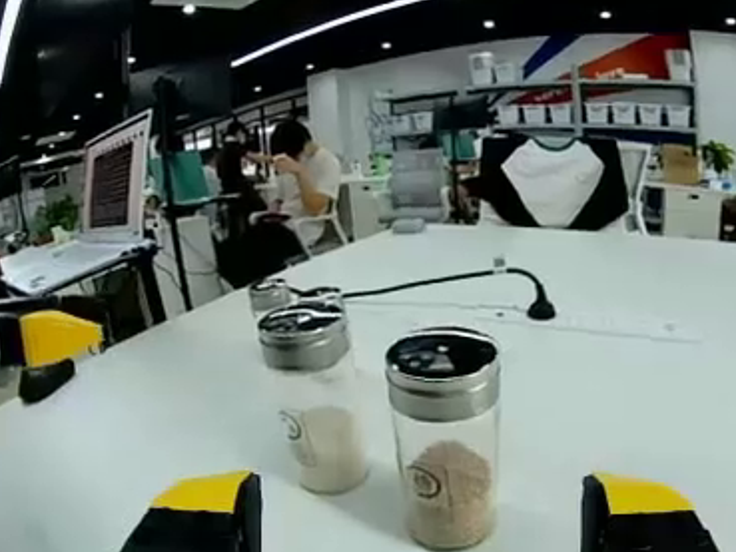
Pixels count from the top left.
Input: To tow the laptop at 112,206 closer to the centre of the photo, which side of it should the rope be tied to, right or left? Answer in JSON.
Output: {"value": "right"}
Input: If paint floods the photo upward from the bottom, does the seasoning bottle at 445,369 stay clear of it longer than the laptop at 112,206? Answer in JSON.
Output: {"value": "no"}
Input: If the seasoning bottle at 445,369 stays put and the laptop at 112,206 is nudged sideways toward it, is the laptop at 112,206 nudged right or left? Answer in JSON.
Output: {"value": "right"}
